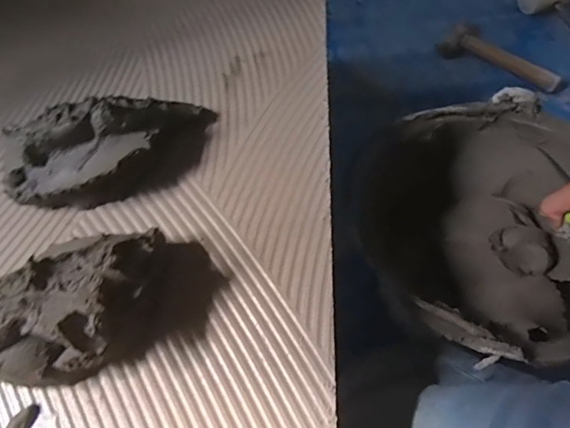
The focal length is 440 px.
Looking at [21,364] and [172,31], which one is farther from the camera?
[172,31]

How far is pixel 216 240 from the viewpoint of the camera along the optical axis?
0.39 meters

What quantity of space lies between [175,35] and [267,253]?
294 mm

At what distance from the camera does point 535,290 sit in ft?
1.61

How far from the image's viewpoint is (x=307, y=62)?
47.9 cm

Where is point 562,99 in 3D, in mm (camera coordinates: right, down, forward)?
(541, -223, 865)

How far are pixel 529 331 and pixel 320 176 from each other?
27.7 centimetres

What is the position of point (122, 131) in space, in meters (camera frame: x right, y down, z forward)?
(-0.140, -0.071, 0.386)

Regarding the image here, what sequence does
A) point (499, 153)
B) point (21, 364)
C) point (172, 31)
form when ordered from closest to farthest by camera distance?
point (21, 364)
point (172, 31)
point (499, 153)

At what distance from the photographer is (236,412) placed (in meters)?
0.32

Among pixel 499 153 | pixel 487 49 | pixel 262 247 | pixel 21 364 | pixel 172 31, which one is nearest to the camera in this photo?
pixel 21 364

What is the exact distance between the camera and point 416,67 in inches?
36.88

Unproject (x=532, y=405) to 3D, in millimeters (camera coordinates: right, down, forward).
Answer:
(208, 161, 370)

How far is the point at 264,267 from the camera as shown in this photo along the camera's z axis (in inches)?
14.67

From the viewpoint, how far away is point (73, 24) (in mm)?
518

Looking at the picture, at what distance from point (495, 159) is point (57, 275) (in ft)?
1.70

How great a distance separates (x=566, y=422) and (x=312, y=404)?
0.21 metres

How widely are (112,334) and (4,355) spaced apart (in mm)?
80

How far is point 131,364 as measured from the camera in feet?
1.13

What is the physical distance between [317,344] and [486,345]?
179 mm

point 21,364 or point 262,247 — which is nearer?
point 21,364

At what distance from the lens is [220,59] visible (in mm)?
490

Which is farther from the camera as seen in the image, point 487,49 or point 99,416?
point 487,49
